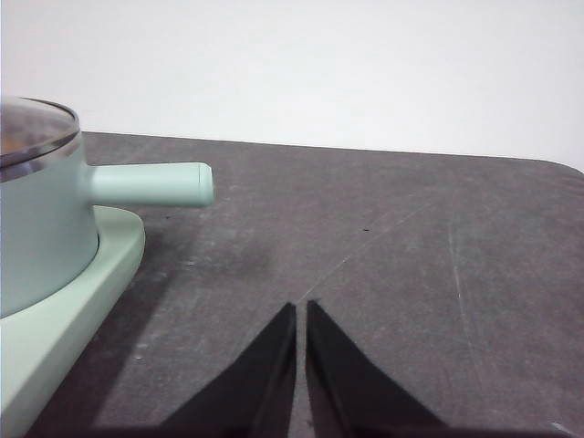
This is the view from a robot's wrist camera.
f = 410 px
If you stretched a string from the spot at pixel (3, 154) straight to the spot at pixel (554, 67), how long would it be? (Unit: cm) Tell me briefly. Roughly 74.7 cm in a straight line.
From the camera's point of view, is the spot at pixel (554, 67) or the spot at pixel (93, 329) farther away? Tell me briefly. My answer is the spot at pixel (554, 67).
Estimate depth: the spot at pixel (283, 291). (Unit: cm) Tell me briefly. Depth: 36.5 cm.
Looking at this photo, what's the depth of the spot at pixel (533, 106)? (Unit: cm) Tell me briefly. It's roughly 69.0 cm from the lens.
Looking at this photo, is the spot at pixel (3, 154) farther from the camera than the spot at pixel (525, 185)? No
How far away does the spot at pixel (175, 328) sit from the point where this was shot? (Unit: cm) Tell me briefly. 31.6 cm, roughly.
